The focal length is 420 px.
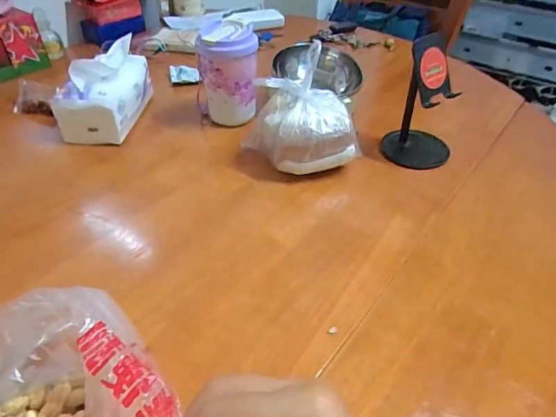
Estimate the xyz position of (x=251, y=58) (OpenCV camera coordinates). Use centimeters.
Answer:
(-3.8, -22.0, 61.3)

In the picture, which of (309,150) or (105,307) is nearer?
(105,307)

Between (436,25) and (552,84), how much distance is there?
5.259ft

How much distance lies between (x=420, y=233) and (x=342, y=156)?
0.459 ft

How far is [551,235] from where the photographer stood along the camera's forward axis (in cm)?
48.2

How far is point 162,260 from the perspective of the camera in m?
0.446

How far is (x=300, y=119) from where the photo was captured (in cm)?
52.8

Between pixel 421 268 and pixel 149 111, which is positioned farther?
pixel 149 111

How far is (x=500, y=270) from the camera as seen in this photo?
444 millimetres

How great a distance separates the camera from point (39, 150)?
628mm

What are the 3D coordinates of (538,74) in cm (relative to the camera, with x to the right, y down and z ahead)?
(147.3, -76.1, 236.8)

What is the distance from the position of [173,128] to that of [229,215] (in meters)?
0.253

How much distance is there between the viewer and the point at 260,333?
384 mm

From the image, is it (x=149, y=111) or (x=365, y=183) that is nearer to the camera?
(x=365, y=183)

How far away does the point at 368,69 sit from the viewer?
880 millimetres

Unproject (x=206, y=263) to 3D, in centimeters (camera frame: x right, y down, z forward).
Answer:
(-7.5, 5.9, 44.3)

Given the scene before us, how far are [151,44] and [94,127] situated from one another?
0.374 m

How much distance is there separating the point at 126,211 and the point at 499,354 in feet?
1.393

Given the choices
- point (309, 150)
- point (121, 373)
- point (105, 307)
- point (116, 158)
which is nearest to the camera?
point (121, 373)

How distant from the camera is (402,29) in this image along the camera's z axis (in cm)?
120.8

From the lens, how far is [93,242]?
1.532ft

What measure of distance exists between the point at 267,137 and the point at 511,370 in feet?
1.199

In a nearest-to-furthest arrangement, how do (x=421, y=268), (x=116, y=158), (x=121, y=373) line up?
(x=121, y=373) → (x=421, y=268) → (x=116, y=158)
